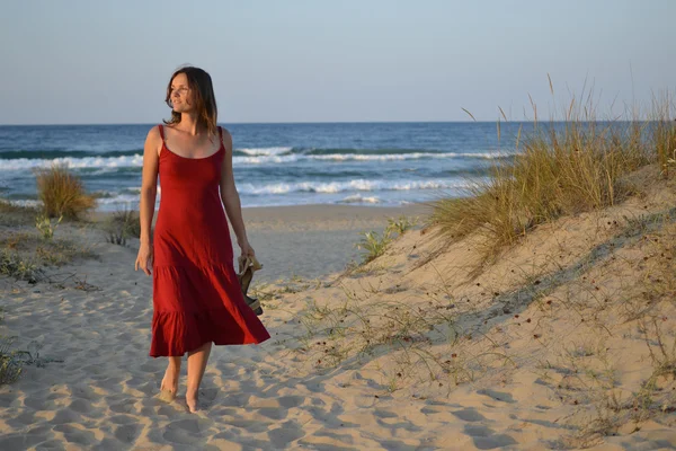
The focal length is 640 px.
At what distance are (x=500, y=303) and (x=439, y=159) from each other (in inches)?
1211

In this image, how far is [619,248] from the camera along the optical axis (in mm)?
4664

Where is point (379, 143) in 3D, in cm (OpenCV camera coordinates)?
(286, -568, 4428)

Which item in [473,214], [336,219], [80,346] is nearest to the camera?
[80,346]

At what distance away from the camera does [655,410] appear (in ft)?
9.93

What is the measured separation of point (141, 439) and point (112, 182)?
22.6 meters

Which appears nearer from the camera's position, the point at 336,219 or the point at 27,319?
the point at 27,319

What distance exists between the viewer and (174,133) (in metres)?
3.56

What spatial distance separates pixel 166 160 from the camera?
348 centimetres

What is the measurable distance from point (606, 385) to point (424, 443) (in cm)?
107

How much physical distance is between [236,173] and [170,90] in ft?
80.7

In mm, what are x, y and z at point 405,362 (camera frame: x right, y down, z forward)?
(433, 884, 4117)

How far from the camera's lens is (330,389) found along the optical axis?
3947mm

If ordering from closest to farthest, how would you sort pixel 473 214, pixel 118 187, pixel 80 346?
1. pixel 80 346
2. pixel 473 214
3. pixel 118 187

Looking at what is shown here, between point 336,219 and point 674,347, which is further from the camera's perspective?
point 336,219

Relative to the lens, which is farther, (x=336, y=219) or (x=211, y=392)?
(x=336, y=219)

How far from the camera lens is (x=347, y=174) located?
27703mm

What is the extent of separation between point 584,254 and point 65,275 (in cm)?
557

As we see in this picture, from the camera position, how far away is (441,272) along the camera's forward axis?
222 inches

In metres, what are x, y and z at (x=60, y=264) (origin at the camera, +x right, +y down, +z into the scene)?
(-3.34, 0.47, 7.66)

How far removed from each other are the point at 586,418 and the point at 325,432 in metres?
1.30

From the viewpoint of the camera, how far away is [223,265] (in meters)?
3.59

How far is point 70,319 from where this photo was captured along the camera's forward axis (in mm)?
5645
